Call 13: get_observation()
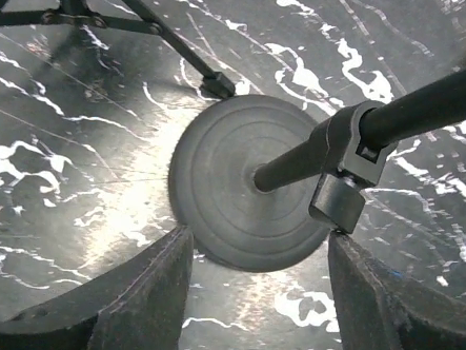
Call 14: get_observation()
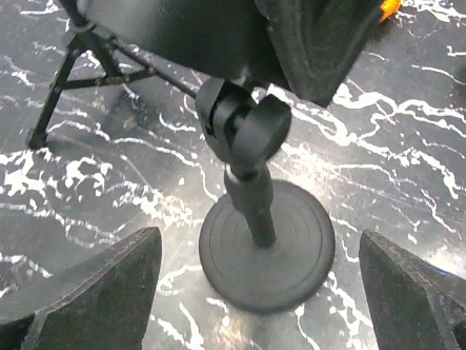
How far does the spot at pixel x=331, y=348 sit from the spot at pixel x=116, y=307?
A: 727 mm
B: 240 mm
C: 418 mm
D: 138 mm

B

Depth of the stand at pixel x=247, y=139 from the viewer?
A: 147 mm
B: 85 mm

A

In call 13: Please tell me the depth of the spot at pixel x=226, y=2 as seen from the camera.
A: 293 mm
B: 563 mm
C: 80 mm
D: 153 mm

A

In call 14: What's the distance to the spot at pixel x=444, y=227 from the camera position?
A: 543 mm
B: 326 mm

B

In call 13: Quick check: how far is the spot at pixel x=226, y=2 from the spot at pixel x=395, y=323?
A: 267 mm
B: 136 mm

A

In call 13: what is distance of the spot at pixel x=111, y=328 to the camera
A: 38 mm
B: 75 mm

B

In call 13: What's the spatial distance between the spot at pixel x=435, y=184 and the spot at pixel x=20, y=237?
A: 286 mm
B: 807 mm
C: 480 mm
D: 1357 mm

A

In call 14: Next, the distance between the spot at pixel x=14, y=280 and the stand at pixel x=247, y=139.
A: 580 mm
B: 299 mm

B

